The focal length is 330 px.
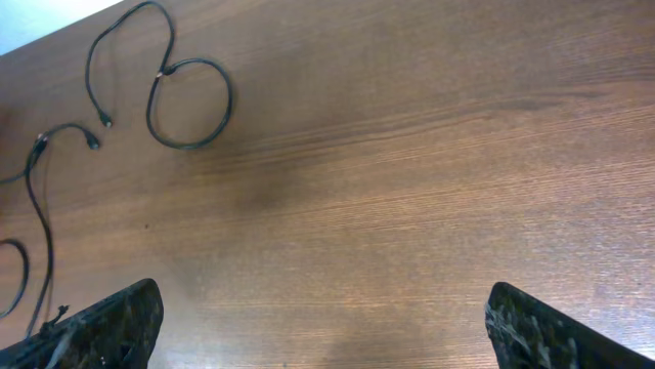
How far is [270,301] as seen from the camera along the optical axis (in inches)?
15.02

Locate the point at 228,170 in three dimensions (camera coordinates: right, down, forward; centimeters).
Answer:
(-13.1, -1.7, 45.4)

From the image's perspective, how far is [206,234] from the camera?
438mm

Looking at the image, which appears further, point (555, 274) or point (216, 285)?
point (216, 285)

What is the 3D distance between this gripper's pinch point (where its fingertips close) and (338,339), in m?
0.280

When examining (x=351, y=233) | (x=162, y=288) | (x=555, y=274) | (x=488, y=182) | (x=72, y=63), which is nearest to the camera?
(x=555, y=274)

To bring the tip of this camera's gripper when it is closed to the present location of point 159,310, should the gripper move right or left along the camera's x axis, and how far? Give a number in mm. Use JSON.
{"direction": "left", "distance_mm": 47}

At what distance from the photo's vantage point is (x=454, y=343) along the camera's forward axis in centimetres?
30.7

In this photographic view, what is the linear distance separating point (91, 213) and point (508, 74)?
61.9 centimetres

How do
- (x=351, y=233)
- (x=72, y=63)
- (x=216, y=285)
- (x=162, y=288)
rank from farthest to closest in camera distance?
(x=72, y=63), (x=162, y=288), (x=216, y=285), (x=351, y=233)

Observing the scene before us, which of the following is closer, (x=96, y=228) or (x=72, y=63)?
(x=96, y=228)

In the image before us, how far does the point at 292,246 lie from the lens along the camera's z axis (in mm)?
391

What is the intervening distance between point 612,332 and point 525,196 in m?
0.127

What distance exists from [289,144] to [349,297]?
0.666 ft

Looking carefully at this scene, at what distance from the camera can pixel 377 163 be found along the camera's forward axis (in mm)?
382

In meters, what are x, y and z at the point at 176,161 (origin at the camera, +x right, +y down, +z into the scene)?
(-0.220, -0.032, 0.493)

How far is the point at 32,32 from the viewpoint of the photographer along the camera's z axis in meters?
0.728

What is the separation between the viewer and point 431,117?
0.375 m

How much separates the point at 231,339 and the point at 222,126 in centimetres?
28.2

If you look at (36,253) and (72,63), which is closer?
(36,253)

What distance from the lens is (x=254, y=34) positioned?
0.510 m

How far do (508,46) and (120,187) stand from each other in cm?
57.1

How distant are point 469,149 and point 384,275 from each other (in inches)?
6.30

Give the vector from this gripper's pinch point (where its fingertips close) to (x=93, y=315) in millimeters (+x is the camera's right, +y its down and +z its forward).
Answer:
(-50, -6, -24)

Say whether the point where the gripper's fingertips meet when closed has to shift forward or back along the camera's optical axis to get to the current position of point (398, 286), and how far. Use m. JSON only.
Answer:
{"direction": "forward", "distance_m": 0.243}

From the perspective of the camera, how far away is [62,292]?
50.0 cm

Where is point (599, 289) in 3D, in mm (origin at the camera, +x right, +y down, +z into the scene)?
(234, 91, 281)
